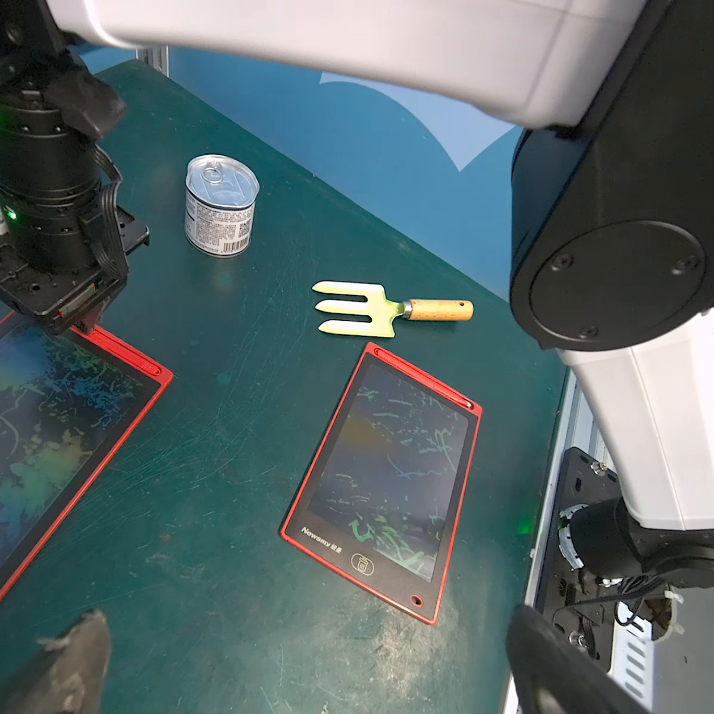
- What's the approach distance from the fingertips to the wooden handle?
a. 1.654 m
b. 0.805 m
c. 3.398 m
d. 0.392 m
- d.
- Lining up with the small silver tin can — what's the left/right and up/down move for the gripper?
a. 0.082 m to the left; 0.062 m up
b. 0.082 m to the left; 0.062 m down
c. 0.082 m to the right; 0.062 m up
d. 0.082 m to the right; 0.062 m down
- a.
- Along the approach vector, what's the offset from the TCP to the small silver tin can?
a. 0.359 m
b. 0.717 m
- a.
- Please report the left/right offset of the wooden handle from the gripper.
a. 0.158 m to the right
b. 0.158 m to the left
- a.
